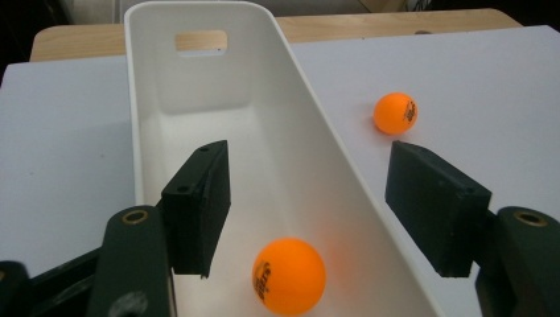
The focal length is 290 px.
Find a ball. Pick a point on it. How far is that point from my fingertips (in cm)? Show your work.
Where the fingertips would meet: pixel (305, 163), depth ~ 11.2 cm
Ball: pixel (395, 111), depth ~ 26.3 cm
Forward = object depth - fingertip depth = 26.3 - 11.2 = 15.1 cm
Right of the fingertips ~ 9.6 cm
Down from the fingertips ~ -4.5 cm
Straight-line distance = sqrt(forward**2 + right**2 + down**2) = sqrt(15.1**2 + 9.6**2 + (-4.5)**2) = 18.5 cm
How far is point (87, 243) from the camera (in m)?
0.19
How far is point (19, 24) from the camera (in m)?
0.98
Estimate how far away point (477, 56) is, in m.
0.41
